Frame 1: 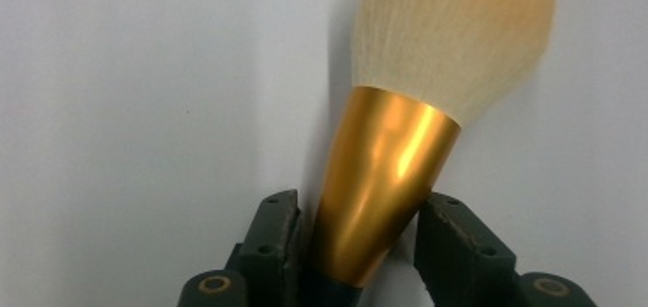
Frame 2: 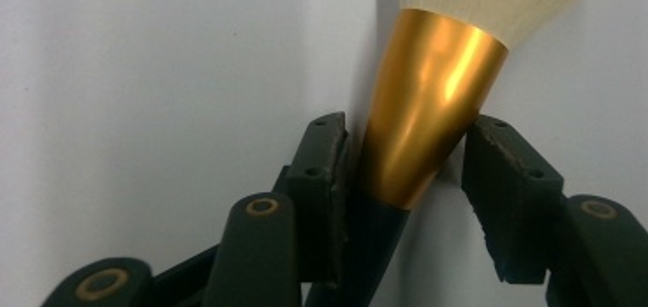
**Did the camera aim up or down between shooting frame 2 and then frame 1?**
Up

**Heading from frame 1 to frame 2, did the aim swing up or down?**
Down

